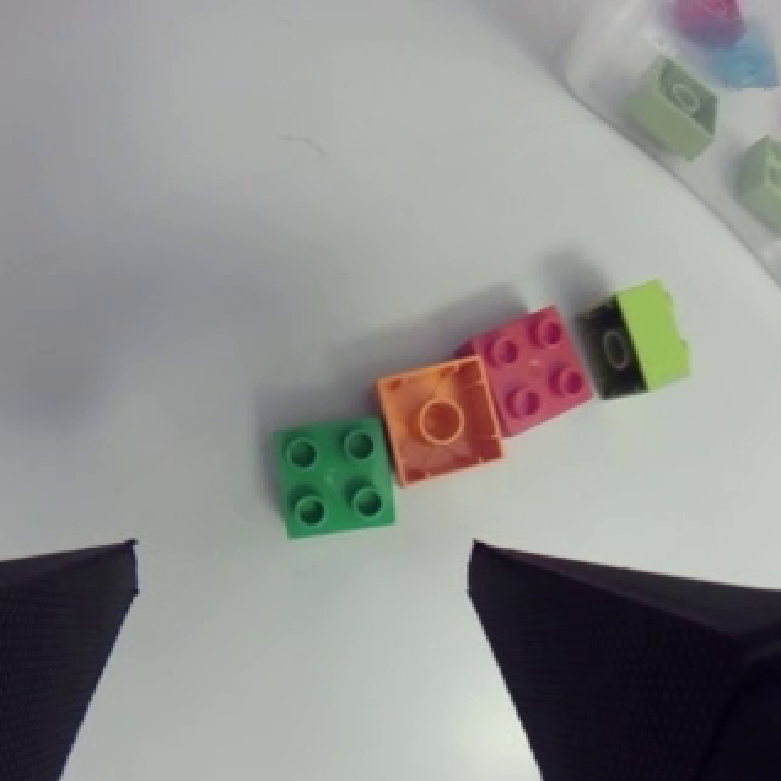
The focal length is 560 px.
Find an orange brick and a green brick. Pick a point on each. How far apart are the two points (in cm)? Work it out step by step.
Orange brick: pixel (438, 408), depth ≈ 15.9 cm
Green brick: pixel (335, 470), depth ≈ 15.7 cm
Offset across the image ≈ 3.5 cm
Depth offset = 15.9 - 15.7 = 0.2 cm
Straight-line distance = √(offset across the image² + depth offset²) = √(3.5² + 0.2²) = 3.5 cm
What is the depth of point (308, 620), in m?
0.173
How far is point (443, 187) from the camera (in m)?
0.181
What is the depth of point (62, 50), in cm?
19.0
